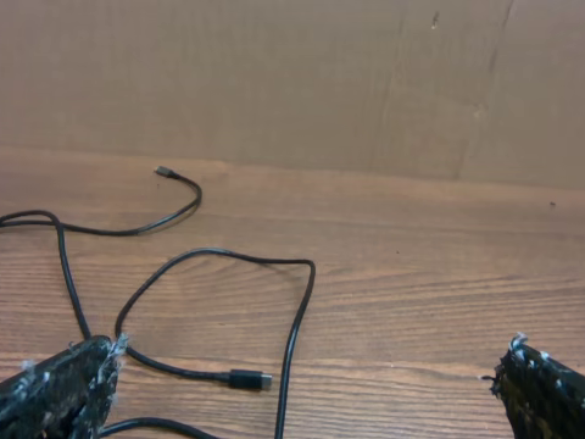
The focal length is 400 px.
I want to know how far the point at x=284, y=101 is from the point at x=573, y=253. [inches]

Approximately 16.9 in

I want to know how far the point at x=49, y=107 is from the point at x=464, y=383. [inches]

Approximately 24.6 in

I want to know how far the point at x=479, y=153 is from the point at x=224, y=161. [inches]

Approximately 15.9 in

How far away does the point at x=49, y=107 sit from the point where this was shot in inches?

Approximately 22.9 in

Is the point at x=479, y=153 more in the foreground than the point at x=464, y=383?

No

How far away from the viewer does the point at x=224, y=161 sit in inches?

Approximately 24.3 in

Looking at this photo, would you say the point at x=304, y=143 is nearer to the camera than the point at x=573, y=253?

No

